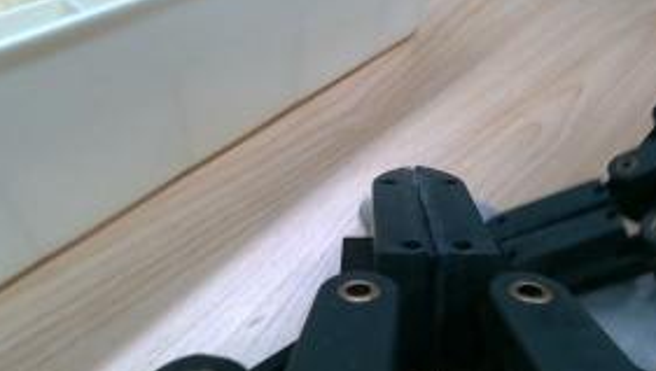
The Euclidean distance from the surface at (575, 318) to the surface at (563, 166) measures 6.7 in.
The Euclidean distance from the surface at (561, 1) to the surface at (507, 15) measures 2.0 in.
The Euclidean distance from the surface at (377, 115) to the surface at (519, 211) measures 4.2 in.
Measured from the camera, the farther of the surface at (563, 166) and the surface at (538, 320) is the surface at (563, 166).
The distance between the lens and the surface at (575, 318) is 2.5 in.
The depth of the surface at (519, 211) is 5.4 in.
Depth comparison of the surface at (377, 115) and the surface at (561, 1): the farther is the surface at (561, 1).
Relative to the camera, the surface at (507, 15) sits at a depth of 12.2 in.
